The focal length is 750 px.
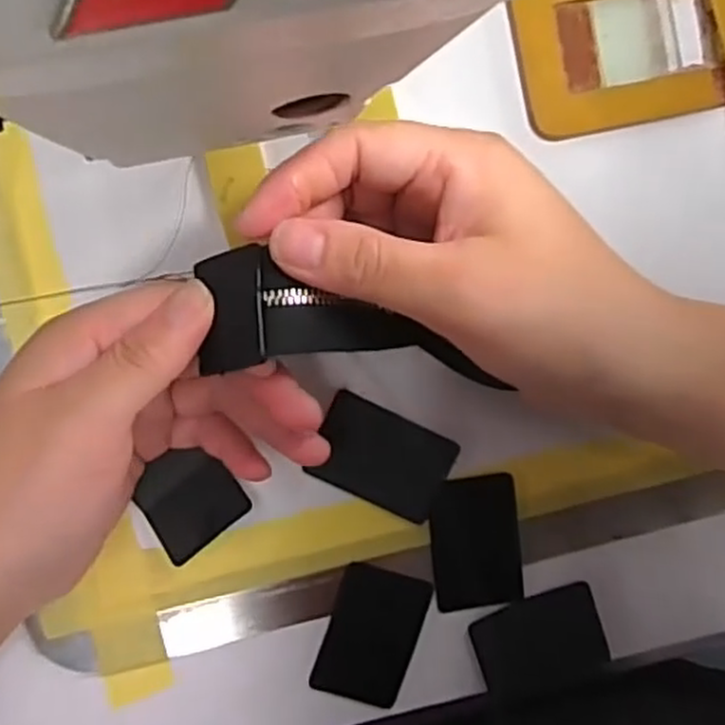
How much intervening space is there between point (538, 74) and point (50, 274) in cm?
19.6

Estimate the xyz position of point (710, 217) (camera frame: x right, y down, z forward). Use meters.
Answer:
(0.139, -0.058, 0.299)

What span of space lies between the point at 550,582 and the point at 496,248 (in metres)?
0.160

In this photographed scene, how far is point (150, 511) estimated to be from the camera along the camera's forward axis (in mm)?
278

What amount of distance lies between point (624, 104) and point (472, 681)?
23.3 cm

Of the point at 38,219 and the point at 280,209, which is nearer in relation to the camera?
the point at 280,209

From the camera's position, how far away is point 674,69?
29.2cm

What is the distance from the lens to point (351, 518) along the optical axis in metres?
0.287

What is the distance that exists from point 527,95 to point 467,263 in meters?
0.120

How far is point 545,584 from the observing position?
30.0 centimetres

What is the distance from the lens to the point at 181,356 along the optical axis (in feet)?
0.709

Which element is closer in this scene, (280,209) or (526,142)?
(280,209)

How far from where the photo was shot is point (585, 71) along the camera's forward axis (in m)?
0.288

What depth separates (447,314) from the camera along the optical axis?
0.665ft

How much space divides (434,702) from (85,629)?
137 millimetres

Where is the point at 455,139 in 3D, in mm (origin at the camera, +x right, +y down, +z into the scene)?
(26, -63, 212)

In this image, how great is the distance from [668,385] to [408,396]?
0.338ft

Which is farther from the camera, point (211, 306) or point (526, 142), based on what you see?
point (526, 142)

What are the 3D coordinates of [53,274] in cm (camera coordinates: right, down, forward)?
(-11.1, -3.2, 27.0)

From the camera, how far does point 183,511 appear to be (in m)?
0.275

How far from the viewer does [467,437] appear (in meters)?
0.293
